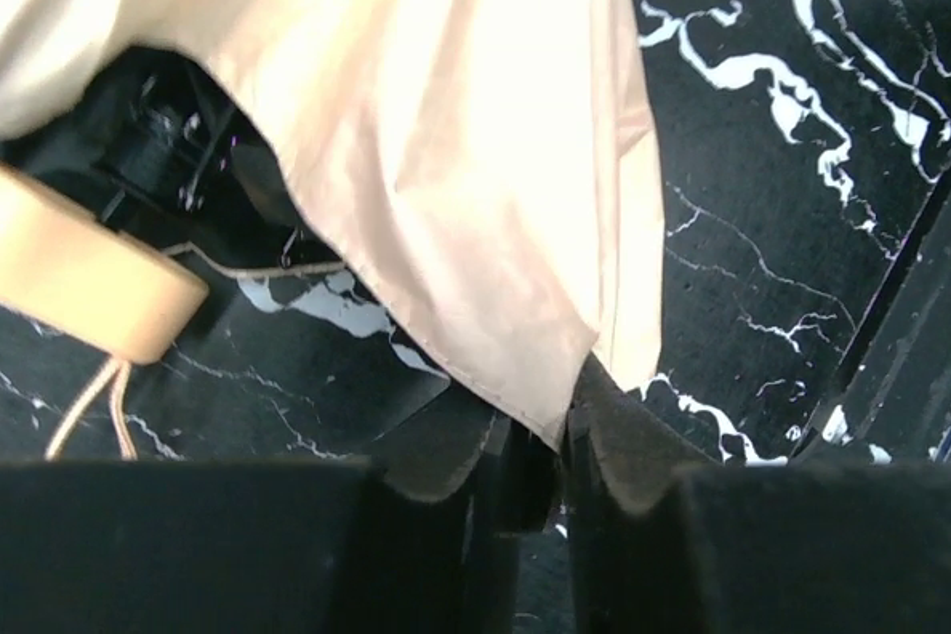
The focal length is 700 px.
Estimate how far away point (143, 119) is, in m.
0.158
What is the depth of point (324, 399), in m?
0.218
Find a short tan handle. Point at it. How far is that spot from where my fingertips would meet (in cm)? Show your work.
Where the fingertips would meet: pixel (540, 339), depth ~ 14.9 cm
Short tan handle: pixel (5, 237), depth ~ 14.0 cm
Ahead = object depth - fingertip depth = 14.0 - 14.9 = -0.9 cm
Right of the fingertips ~ -10.9 cm
Down from the fingertips ~ -2.2 cm
Straight-line distance = sqrt(ahead**2 + right**2 + down**2) = sqrt((-0.9)**2 + (-10.9)**2 + (-2.2)**2) = 11.2 cm
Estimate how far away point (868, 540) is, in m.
0.031
